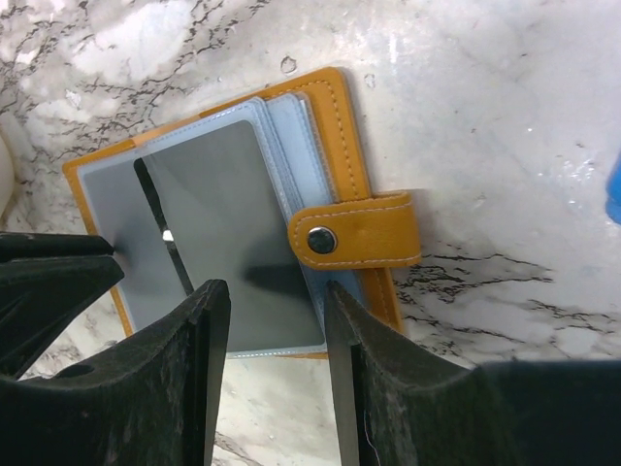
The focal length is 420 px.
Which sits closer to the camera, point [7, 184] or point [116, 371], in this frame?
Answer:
It's point [116, 371].
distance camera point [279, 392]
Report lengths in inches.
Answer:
Roughly 7.6in from the viewpoint.
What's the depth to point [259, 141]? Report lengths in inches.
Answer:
About 5.4in from the camera.
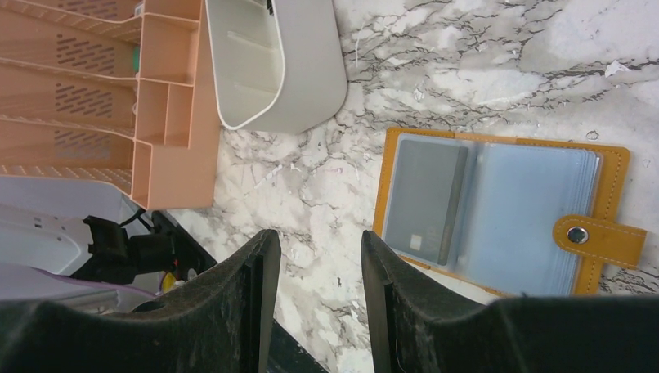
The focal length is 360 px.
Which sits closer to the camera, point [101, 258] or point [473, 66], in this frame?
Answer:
It's point [473, 66].
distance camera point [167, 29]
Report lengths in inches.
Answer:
Roughly 18.4in from the viewpoint.
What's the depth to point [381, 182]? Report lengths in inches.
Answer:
About 11.7in from the camera.
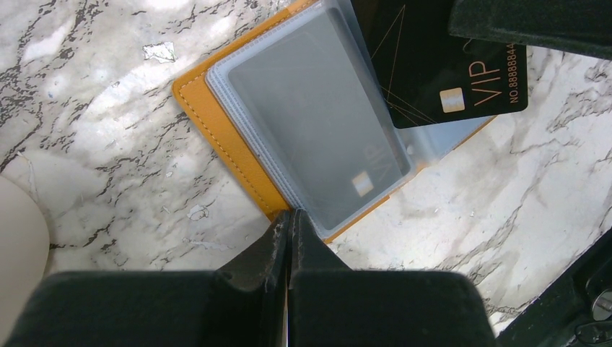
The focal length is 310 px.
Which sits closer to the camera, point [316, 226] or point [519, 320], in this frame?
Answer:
It's point [316, 226].
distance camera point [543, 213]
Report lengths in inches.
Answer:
Roughly 8.5in from the viewpoint.
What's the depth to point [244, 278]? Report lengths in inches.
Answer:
About 2.8in from the camera.
